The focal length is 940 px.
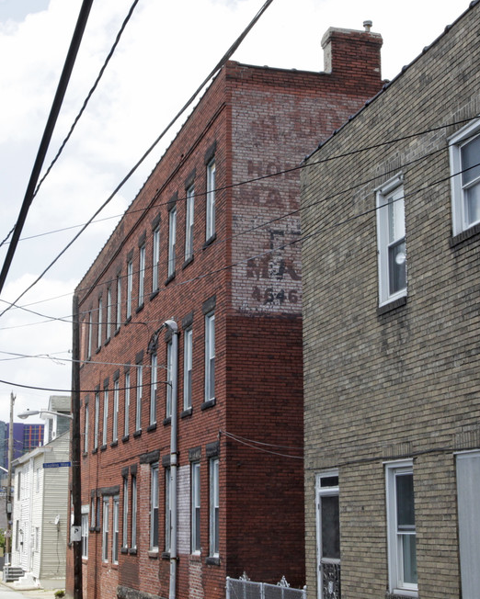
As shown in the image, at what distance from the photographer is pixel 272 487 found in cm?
1886

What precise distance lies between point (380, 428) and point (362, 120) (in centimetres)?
466

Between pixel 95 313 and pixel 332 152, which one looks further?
pixel 95 313

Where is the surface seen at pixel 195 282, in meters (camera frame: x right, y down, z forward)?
(-1.04, -0.40, 21.93)

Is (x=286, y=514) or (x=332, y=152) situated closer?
(x=332, y=152)

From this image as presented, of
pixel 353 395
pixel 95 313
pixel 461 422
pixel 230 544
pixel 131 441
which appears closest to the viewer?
pixel 461 422

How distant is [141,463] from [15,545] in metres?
37.0

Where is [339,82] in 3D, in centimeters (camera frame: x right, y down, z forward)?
(226, -493, 2154)

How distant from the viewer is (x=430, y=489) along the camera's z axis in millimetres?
11387

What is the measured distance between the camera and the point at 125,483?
28.6m

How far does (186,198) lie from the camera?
23428 mm

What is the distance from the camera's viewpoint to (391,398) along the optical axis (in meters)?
12.6

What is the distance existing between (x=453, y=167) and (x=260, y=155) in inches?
359

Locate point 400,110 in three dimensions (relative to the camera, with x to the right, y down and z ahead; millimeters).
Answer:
(2207, -2599, 13066)

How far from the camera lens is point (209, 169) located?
2178 cm

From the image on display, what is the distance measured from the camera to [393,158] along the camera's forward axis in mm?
13218

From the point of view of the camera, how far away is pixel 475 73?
11343 millimetres

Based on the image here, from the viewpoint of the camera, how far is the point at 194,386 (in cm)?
2148

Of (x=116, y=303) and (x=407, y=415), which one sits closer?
(x=407, y=415)

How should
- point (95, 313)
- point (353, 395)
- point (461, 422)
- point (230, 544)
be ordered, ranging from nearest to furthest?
point (461, 422) → point (353, 395) → point (230, 544) → point (95, 313)

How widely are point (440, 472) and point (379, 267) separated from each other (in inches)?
130

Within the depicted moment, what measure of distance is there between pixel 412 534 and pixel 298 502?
7161mm

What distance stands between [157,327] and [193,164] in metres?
4.93
